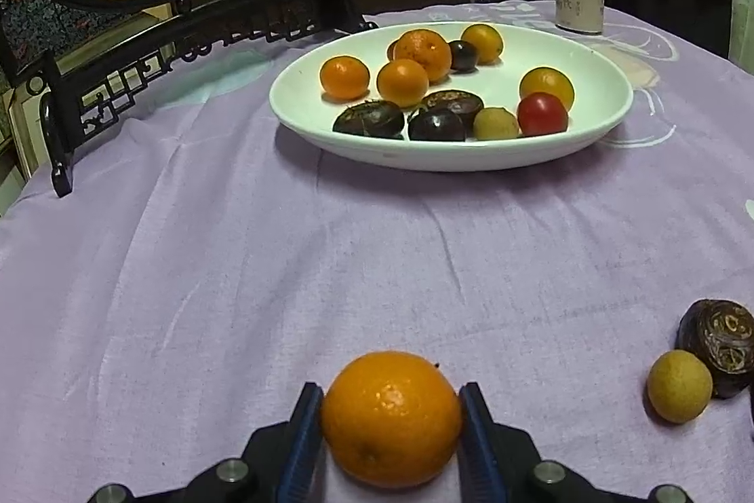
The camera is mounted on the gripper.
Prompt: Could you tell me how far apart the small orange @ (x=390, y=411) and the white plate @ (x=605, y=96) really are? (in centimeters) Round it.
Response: They're about 27 centimeters apart.

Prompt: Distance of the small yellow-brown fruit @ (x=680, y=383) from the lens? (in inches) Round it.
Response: Approximately 4 inches.

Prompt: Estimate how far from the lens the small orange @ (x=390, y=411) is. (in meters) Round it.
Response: That's 0.10 meters.

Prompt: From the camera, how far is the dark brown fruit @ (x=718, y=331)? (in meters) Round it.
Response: About 0.12 meters from the camera.

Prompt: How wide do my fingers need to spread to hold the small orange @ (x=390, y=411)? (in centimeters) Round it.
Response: I'd say 4 centimeters.

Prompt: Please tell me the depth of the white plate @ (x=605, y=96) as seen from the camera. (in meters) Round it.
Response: Roughly 0.24 meters from the viewpoint.

